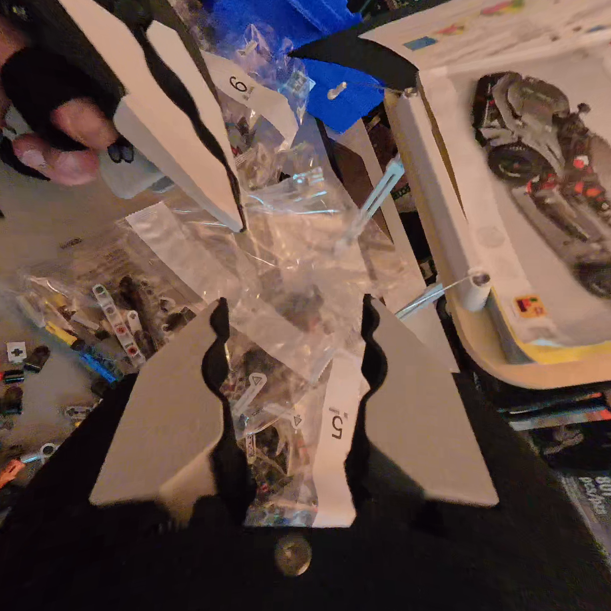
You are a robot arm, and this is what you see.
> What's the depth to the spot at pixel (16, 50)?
The depth is 0.140 metres.
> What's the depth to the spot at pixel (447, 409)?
The depth is 0.079 metres.
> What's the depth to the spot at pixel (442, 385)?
The depth is 0.086 metres.
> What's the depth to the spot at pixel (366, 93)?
The depth is 0.553 metres.
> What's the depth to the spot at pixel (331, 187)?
The depth is 0.516 metres.
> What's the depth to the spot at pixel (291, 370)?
The depth is 0.265 metres.
